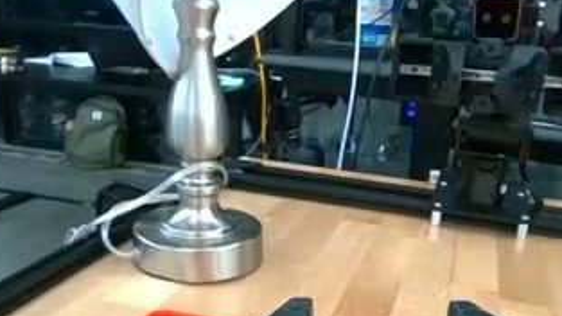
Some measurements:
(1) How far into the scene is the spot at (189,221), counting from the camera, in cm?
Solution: 56.4 centimetres
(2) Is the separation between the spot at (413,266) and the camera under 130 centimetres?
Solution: yes
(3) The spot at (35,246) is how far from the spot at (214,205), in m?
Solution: 2.577 metres
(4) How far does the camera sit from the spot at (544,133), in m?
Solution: 1.055 metres
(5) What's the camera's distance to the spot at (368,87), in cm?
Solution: 119.4 centimetres
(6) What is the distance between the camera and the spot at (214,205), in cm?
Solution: 58.0 centimetres
